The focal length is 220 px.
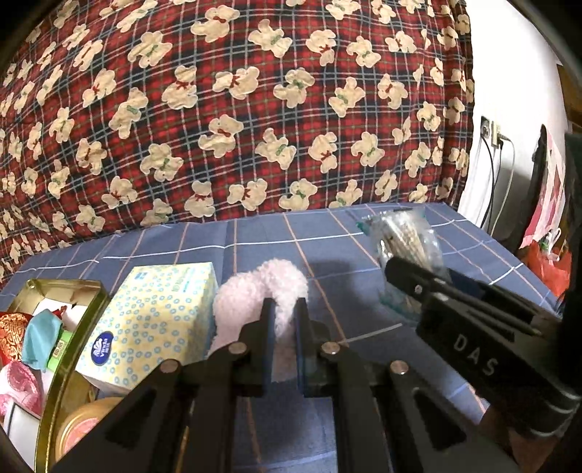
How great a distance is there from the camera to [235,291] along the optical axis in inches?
5.17

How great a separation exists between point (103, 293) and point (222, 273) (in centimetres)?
14.5

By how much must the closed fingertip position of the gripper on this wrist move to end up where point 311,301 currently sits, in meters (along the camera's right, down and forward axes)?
(0.028, 0.019, 0.094)

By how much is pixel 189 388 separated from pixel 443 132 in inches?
25.27

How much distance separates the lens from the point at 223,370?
63mm

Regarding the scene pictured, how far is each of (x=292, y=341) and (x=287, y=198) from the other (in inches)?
13.41

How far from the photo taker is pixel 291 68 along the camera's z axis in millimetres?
275

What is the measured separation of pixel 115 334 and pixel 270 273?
0.121m

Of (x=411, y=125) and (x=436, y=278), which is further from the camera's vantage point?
(x=411, y=125)

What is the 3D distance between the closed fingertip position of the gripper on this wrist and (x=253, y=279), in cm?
2.4

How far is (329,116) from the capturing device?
0.342 m

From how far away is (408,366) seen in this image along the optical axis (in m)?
0.063

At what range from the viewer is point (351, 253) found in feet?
0.984

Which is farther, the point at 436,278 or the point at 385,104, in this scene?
the point at 385,104

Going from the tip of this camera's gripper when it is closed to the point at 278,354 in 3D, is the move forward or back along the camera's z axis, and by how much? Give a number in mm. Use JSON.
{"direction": "back", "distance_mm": 23}

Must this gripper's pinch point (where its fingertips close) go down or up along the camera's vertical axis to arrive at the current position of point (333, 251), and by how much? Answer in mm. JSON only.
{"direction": "up", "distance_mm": 30}

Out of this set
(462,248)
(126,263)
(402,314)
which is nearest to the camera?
(402,314)

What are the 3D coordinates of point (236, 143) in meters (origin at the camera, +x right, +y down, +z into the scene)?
(-0.078, -0.172, 0.329)

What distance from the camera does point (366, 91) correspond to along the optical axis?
321 mm

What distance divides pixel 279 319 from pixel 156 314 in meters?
0.093

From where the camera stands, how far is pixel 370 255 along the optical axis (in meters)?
0.292

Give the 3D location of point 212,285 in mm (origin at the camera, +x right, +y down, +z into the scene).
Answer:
(-64, 33, 190)

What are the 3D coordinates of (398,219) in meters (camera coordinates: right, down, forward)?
(0.087, -0.022, 0.153)

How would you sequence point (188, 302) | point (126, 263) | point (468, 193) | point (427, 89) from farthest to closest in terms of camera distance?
point (468, 193) → point (427, 89) → point (126, 263) → point (188, 302)

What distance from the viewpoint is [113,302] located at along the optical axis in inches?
5.57

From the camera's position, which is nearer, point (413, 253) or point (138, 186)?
point (413, 253)

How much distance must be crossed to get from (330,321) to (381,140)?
36.9cm
